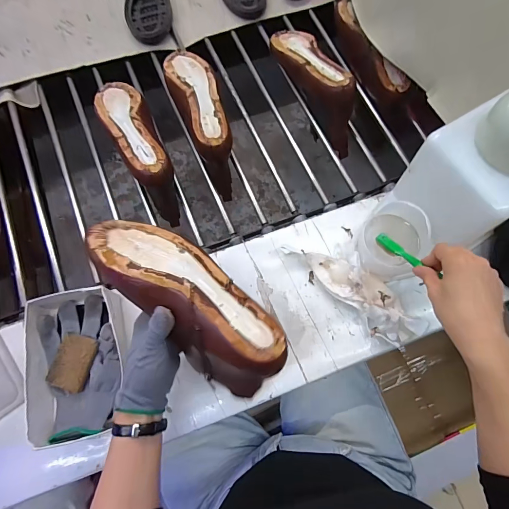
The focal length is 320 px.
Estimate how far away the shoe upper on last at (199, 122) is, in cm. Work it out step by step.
Endpoints: (165, 58), (231, 199)
Actual size ≈ 29.0 cm
Size in pixels = √((231 - 165)² + (199 - 58)²) = 156 px
Distance = focal length · actual size / size in pixels = 320 · 29.0 / 156 = 59.5 cm
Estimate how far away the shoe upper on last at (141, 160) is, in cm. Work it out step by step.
Endpoints: (108, 82), (179, 225)
Actual size ≈ 28.9 cm
Size in pixels = √((179 - 108)² + (225 - 82)²) = 160 px
Distance = focal length · actual size / size in pixels = 320 · 28.9 / 160 = 57.8 cm
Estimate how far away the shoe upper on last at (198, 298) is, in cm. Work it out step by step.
Endpoints: (105, 221), (271, 377)
Actual size ≈ 24.4 cm
Size in pixels = √((271 - 105)² + (377 - 221)²) = 228 px
Distance = focal length · actual size / size in pixels = 320 · 24.4 / 228 = 34.2 cm
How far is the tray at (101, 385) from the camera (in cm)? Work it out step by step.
Endpoints: (78, 289), (77, 439)
Actual size ≈ 20.1 cm
Size in pixels = √((78 - 77)² + (439 - 289)²) = 150 px
Distance = focal length · actual size / size in pixels = 320 · 20.1 / 150 = 42.9 cm
